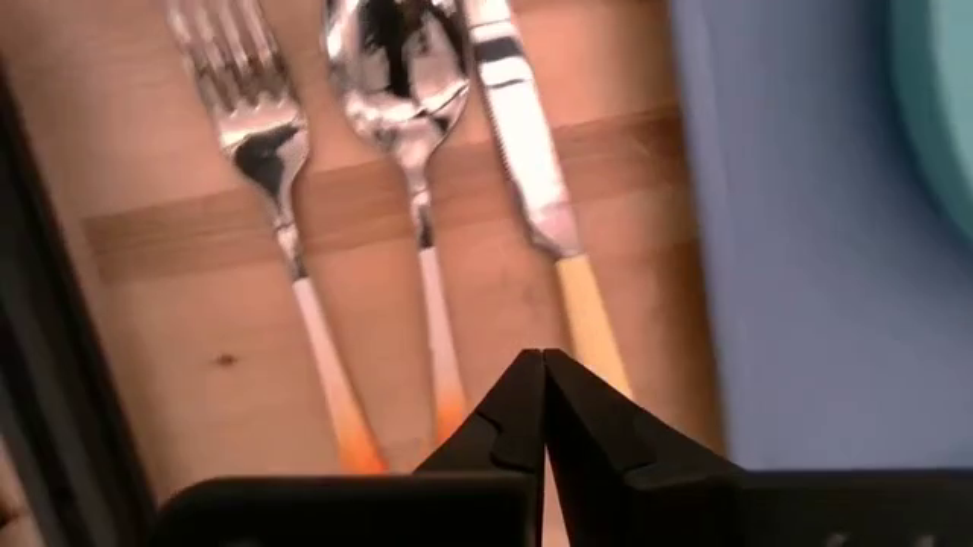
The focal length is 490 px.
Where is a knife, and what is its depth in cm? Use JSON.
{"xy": [525, 152], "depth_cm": 16.2}
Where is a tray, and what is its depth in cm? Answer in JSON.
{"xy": [776, 228], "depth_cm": 17.3}
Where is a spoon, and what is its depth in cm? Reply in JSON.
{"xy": [399, 91], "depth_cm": 15.6}
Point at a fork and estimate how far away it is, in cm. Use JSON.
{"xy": [275, 152], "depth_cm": 15.7}
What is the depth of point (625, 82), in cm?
16.3
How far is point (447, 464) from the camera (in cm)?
6.0
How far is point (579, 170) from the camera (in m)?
0.166
